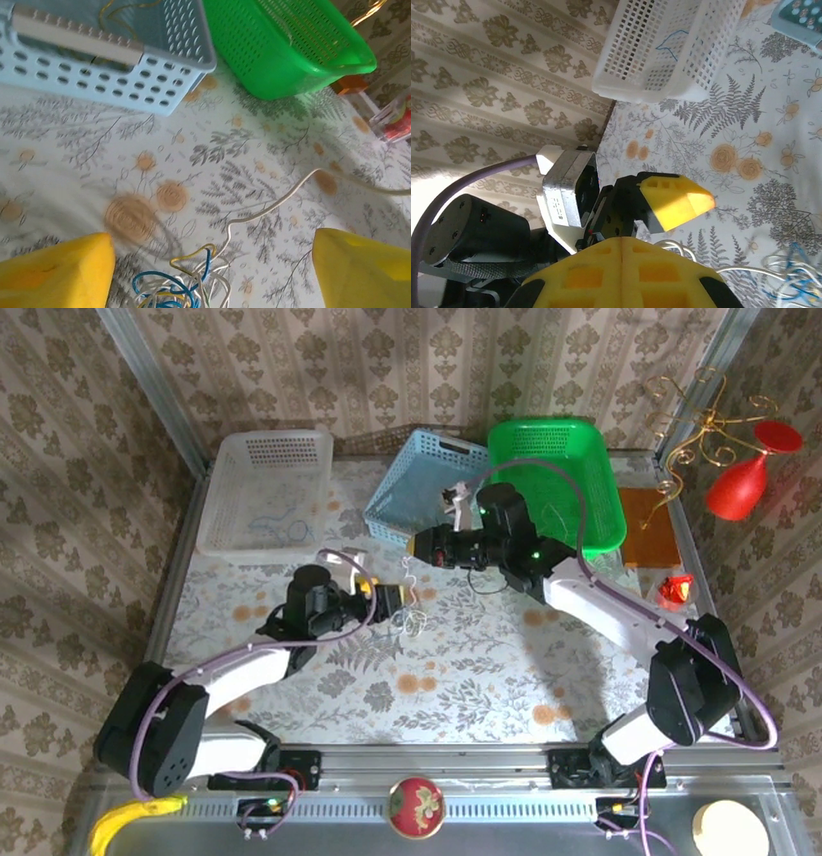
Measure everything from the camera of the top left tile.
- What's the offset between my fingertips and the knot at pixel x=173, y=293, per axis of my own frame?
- left 2.5 cm / down 10.3 cm / forward 5.6 cm
